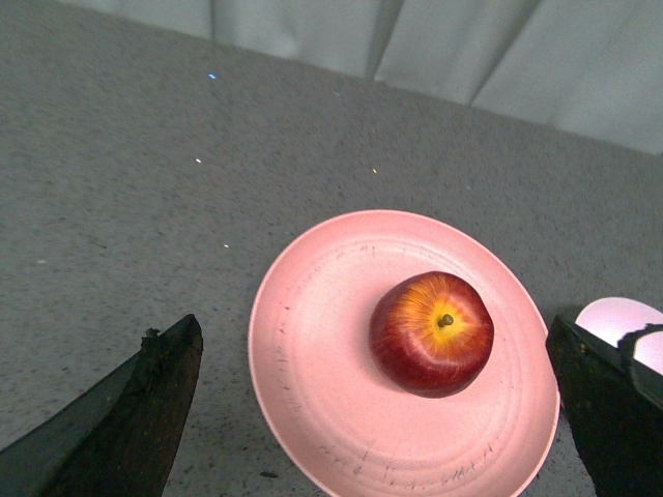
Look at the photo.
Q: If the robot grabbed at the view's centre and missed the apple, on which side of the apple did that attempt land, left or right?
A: left
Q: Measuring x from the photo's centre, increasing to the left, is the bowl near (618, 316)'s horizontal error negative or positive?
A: negative
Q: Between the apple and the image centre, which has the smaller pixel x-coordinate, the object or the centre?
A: the centre
